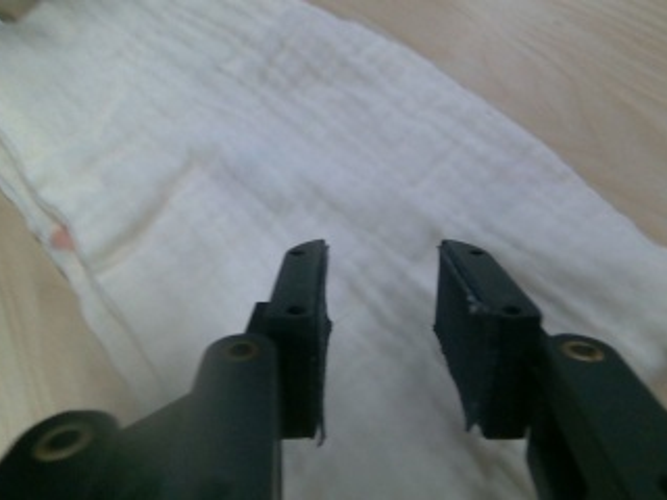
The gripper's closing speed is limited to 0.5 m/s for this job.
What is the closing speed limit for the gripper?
The gripper's closing speed limit is 0.5 m/s.
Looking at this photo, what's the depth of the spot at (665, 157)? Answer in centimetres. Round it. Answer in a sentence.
The spot at (665, 157) appears at a camera distance of 14 cm.
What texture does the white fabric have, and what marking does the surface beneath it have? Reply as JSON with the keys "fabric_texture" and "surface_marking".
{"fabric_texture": "crinkled", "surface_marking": "wood grain"}
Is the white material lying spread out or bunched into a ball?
Lying spread out
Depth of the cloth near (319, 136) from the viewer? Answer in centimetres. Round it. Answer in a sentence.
Along the camera's viewing axis, the cloth near (319, 136) is 16 cm out.
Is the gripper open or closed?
The gripper is open.
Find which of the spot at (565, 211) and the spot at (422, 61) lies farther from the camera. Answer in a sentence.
For the spot at (565, 211) versus the spot at (422, 61), the deeper object is the spot at (422, 61).
